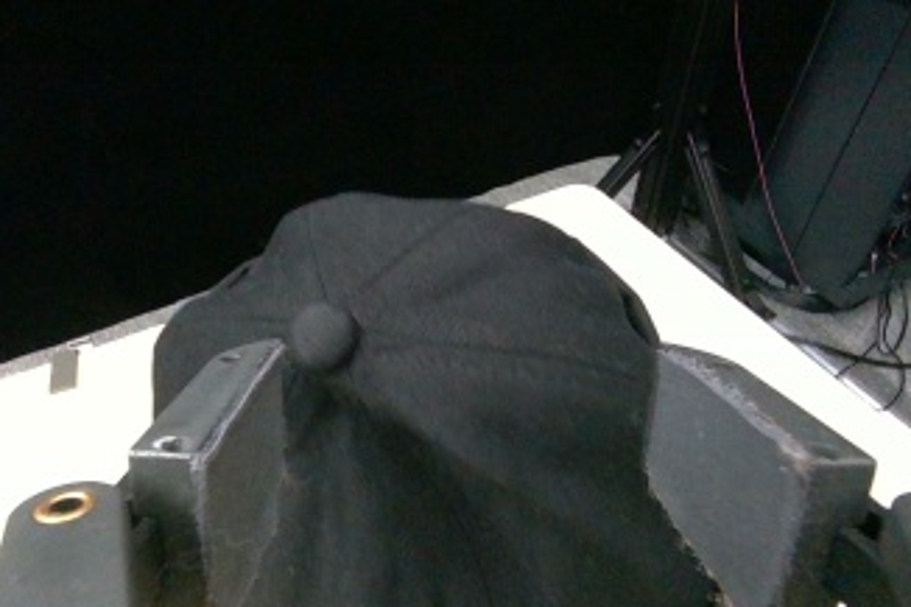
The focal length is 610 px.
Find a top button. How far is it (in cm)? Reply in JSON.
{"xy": [322, 337], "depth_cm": 13.9}
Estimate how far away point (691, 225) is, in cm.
151.6
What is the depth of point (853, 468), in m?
0.065
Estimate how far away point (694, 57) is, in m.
1.226
